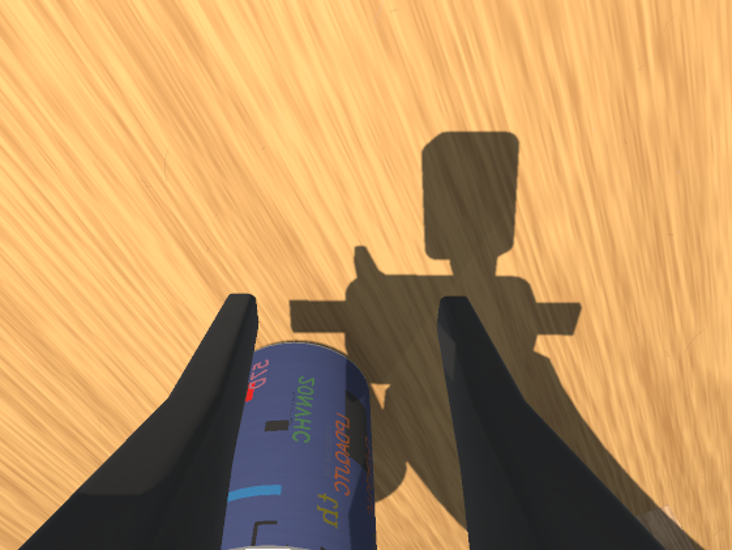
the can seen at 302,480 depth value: 19.2 cm.
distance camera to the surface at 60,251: 22.9 cm.
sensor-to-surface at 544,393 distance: 28.4 cm.
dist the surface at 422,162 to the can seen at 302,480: 12.8 cm.
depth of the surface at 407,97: 19.8 cm.
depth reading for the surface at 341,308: 25.0 cm.
